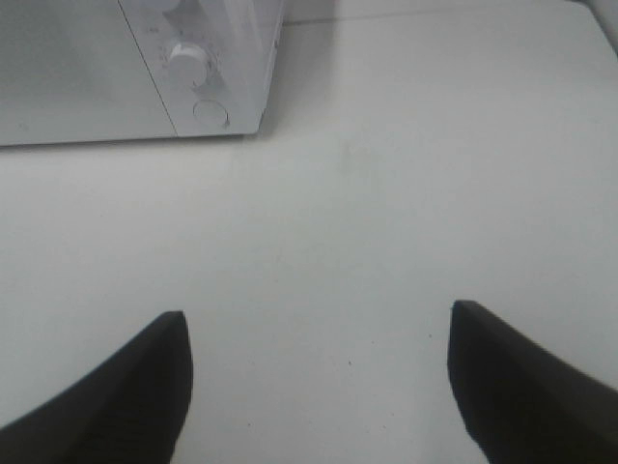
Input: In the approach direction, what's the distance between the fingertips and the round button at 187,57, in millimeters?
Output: Close to 365 millimeters.
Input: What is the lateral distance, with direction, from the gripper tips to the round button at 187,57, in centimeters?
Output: About 10.3 centimeters to the left, I think.
